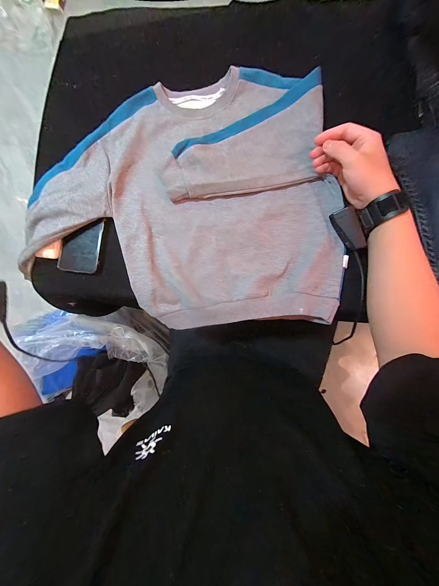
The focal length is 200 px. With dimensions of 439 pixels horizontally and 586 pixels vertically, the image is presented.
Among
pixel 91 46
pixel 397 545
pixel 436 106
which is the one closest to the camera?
pixel 397 545

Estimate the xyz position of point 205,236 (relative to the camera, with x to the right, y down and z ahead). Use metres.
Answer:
(-0.024, -0.100, 0.356)

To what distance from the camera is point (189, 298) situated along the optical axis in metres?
0.35

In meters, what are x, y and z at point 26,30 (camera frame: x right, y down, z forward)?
(-1.269, -1.727, 1.312)

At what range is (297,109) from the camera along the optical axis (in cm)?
34.3

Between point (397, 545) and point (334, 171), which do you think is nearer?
point (397, 545)

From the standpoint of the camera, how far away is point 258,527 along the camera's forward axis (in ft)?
0.98

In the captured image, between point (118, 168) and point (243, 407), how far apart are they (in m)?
0.53

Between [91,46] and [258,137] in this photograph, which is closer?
[258,137]

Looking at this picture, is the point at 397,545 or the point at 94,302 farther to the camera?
the point at 94,302

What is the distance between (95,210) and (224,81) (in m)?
0.34

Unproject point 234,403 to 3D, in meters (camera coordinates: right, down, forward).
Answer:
(0.031, 0.235, 0.426)

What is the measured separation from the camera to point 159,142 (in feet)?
1.24

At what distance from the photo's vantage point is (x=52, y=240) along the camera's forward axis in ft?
1.19

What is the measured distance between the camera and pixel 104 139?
15.30 inches

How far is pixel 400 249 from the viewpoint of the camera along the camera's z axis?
0.29m

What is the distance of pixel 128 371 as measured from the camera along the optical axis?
623mm

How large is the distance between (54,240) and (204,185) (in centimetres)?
28.9

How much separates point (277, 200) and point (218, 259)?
148mm

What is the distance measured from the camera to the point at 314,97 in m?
0.33

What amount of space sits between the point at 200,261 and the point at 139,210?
148 millimetres

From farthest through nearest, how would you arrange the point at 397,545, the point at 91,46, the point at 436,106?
1. the point at 91,46
2. the point at 436,106
3. the point at 397,545

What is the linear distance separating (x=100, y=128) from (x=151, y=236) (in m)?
0.25
